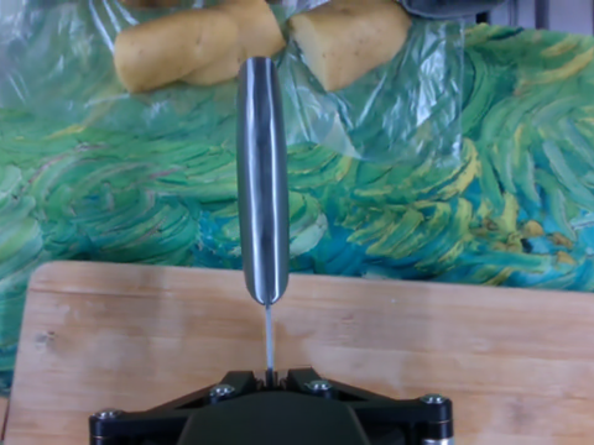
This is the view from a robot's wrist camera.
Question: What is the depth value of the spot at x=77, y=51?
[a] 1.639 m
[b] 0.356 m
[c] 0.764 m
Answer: [b] 0.356 m

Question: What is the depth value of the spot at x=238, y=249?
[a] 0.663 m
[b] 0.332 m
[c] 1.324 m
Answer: [b] 0.332 m

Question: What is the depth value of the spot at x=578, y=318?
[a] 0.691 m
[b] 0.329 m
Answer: [b] 0.329 m

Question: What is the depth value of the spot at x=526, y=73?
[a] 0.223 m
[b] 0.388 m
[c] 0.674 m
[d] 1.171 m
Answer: [b] 0.388 m

